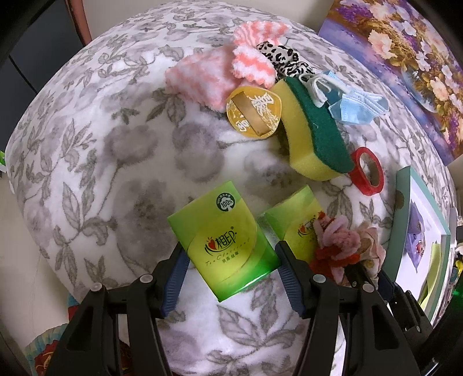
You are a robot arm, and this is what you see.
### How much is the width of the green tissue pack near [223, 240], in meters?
Best guess: 0.046 meters.

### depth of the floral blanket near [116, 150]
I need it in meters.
I'd estimate 0.150 meters.

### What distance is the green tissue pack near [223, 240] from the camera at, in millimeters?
It's 100 millimeters away.

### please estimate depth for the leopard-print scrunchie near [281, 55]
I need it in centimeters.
12.8 centimeters.

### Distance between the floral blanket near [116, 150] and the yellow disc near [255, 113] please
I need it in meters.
Around 0.141 meters.

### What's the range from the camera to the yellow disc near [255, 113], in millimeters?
Looks like 141 millimeters.

